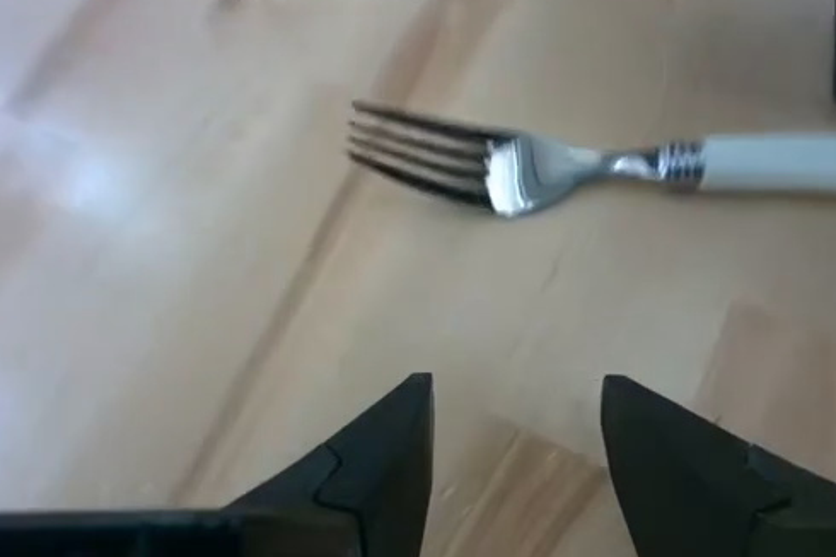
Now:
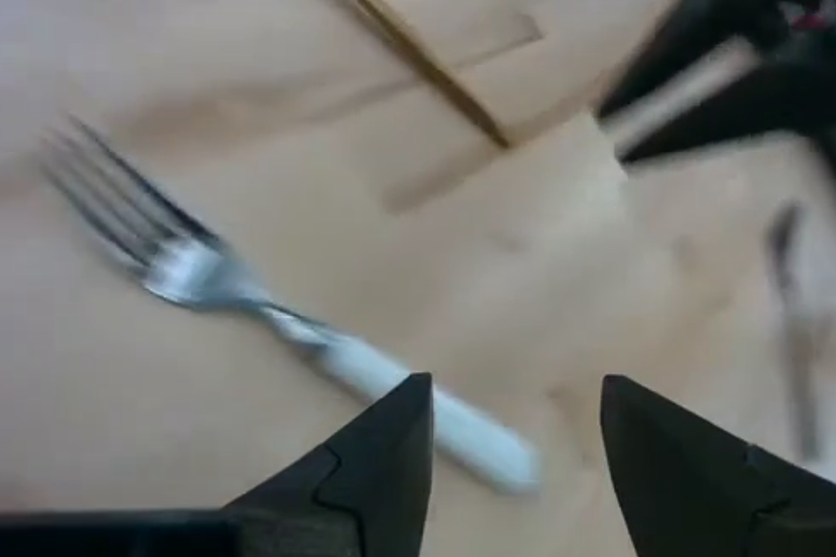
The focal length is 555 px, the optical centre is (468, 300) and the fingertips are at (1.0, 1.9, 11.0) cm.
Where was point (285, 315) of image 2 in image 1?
[631, 161]
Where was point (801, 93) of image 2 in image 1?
out of view
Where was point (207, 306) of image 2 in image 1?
[552, 200]
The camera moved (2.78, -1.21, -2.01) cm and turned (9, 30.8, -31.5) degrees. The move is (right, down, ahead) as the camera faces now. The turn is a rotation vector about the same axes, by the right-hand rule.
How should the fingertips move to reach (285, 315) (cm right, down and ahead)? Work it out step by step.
In image 1: (631, 161)
Lens distortion: small
Without the rotation = (631, 161) rotated by (-9, -30.8, 31.5) degrees = (363, 272)
Disparity in x = 363 - 285 = 78 px
Pixels from centre = 363 - 468 = -105 px
Depth = (focal length * move right - pixels from centre * move ahead) / disparity = (555 * 2.78 - (-105) * (-2.01)) / 78 = (1542.9 - 211.05) / 78 = 1331.85 / 78 = 17.1 cm
Right of the camera = (x - centre x) * depth / focal length = (285 - 468) * 17.1 / 555 = -5.6 cm
Down from the camera = (y - centre y) * depth / focal length = (315 - 300) * 17.1 / 555 = 0.5 cm
From the fingertips = (right, down, depth) - fingertips = (-5.6, 0.5, 17.1) - (1.0, 1.9, 11.0) = (-6.6, -1.4, 6.1) cm
Between the fingers? no
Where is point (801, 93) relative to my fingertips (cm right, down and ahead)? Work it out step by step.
In image 1: out of view, so can't triangulate
Depth by eye: about 13.7 cm
Right of the camera = (x - centre x) * depth / focal length = (801 - 468) * 13.7 / 555 = 8.2 cm
Down from the camera = (y - centre y) * depth / focal length = (93 - 300) * 13.7 / 555 = -5.1 cm
From the fingertips = (right, down, depth) - fingertips = (8.2, -5.1, 13.7) - (1.0, 1.9, 11.0) = (7.2, -7.0, 2.7) cm
Between the fingers? no
